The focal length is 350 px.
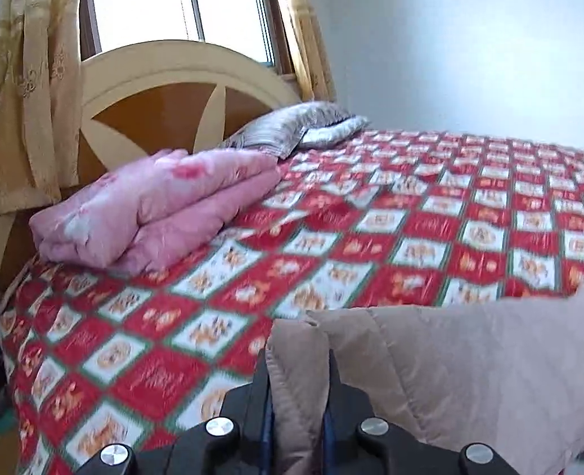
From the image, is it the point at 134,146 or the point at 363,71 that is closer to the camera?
the point at 134,146

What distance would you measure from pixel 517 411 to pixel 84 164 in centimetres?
112.6

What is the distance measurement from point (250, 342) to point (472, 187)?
620mm

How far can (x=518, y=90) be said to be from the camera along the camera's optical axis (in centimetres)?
164.8

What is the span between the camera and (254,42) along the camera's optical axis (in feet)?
5.55

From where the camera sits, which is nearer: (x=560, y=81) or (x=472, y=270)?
(x=472, y=270)

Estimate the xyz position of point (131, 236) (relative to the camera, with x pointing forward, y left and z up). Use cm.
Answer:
(56.7, 28.3, 0.7)

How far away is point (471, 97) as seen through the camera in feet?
6.04

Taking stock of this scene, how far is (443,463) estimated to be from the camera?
0.06 m

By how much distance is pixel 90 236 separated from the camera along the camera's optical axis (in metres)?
0.52

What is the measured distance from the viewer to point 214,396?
30.1 cm

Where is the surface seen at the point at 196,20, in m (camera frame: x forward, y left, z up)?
(1.284, 0.418, 0.976)

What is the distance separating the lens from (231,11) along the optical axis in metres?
1.51

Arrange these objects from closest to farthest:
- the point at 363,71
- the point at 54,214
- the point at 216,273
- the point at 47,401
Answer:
the point at 47,401 < the point at 216,273 < the point at 54,214 < the point at 363,71

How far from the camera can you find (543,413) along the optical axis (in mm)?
158

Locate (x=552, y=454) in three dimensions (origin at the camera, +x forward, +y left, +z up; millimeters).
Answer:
(138, -165, -130)

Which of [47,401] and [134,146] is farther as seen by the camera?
[134,146]

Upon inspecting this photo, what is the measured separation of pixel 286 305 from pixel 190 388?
0.16 metres

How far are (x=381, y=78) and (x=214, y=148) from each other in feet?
4.55

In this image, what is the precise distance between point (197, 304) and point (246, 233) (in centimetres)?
21.8

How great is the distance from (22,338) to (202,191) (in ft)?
1.51

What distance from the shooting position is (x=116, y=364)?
359mm

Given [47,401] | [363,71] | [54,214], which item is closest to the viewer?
[47,401]
